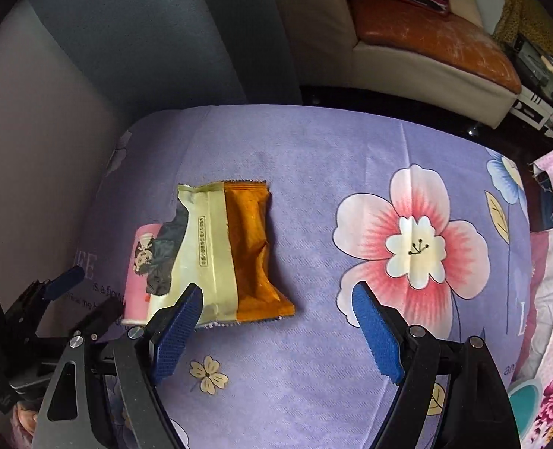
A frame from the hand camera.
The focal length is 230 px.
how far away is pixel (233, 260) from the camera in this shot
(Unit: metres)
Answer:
Approximately 0.163 m.
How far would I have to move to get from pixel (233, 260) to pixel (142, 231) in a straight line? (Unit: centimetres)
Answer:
I get 8.8 cm.
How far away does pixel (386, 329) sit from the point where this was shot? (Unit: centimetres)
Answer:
It's about 7.6 cm away.
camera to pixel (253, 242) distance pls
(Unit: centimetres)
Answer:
Somewhere near 18.9 cm.
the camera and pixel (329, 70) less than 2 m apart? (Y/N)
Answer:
Y
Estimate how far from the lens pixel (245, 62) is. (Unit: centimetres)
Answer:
37.4 cm from the camera.
